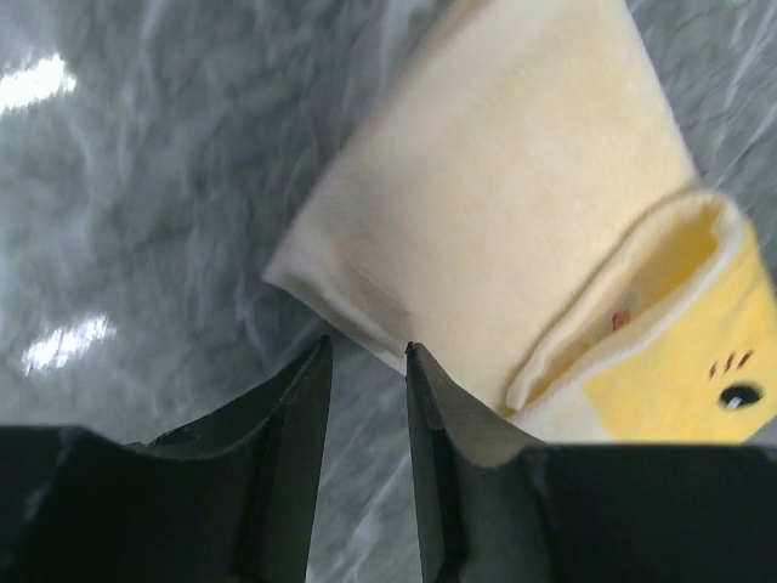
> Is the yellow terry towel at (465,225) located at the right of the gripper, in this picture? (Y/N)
Y
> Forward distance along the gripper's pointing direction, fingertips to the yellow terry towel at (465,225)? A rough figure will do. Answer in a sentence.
Depth-wise, along the approach, the yellow terry towel at (465,225) lies in front of the fingers by 3 centimetres.
